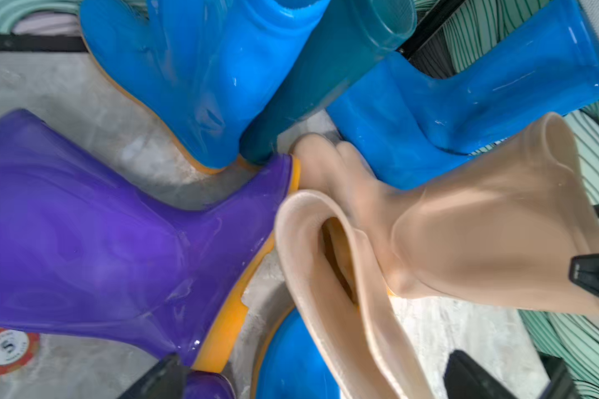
1. If you read the image row by row starting at the top edge, which of the orange-soled blue boot seen at 202,60 or the beige boot seen at 479,236 comes up first?
the orange-soled blue boot
2. Suppose a pointer is wrongly resting on the beige boot seen at 479,236 instead of the purple rain boot seen at 52,250. To fix it, should it slide left or right in the picture?
left
3. Split the photo with one vertical cut so the beige boot seen at 479,236 and the orange-soled blue boot seen at 202,60 land in different parts: is the orange-soled blue boot seen at 202,60 in the left or right part?
left
4. In a coordinate system for this image where y increases upward, would the purple rain boot seen at 52,250 get a lower y value than the orange-soled blue boot seen at 202,60?
yes
5. In a left-right mirrored copy of the photo, which side of the purple rain boot seen at 52,250 is the orange-soled blue boot seen at 202,60 on, right or left?
left
